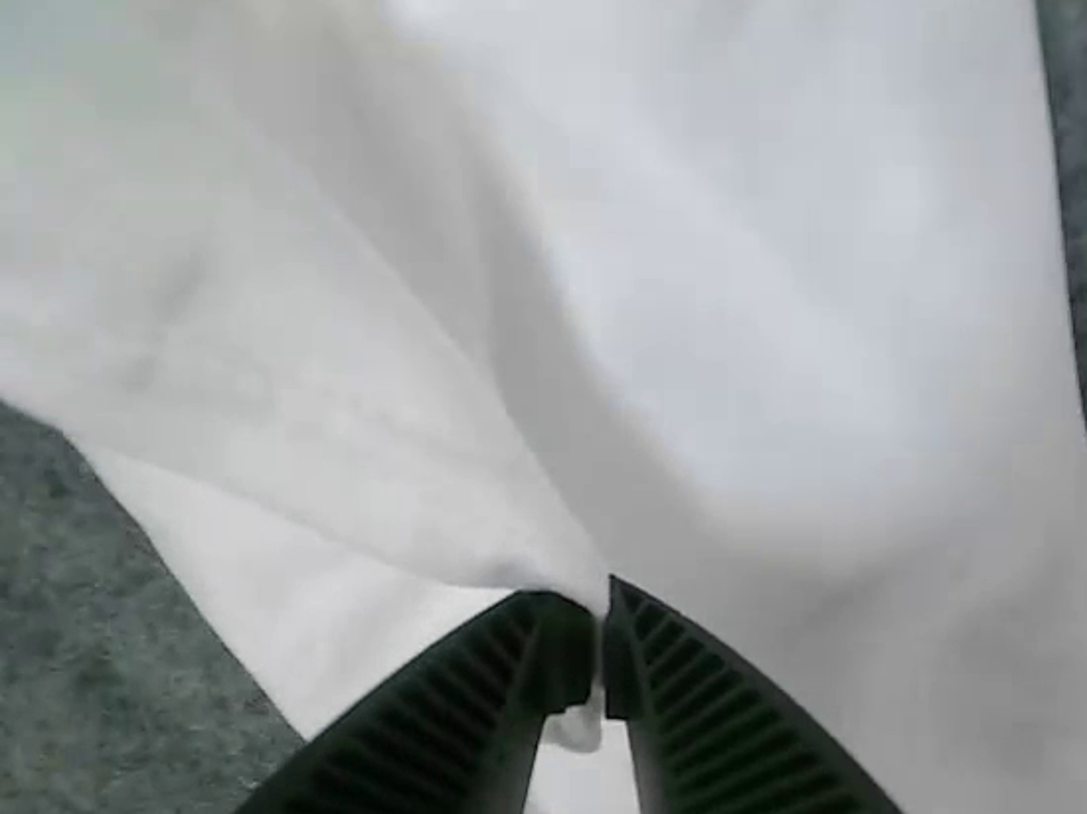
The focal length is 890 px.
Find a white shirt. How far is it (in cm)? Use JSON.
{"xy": [793, 334], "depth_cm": 12.9}
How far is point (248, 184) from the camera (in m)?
0.121
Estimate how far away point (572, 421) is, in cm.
13.3
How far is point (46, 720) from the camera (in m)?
0.156
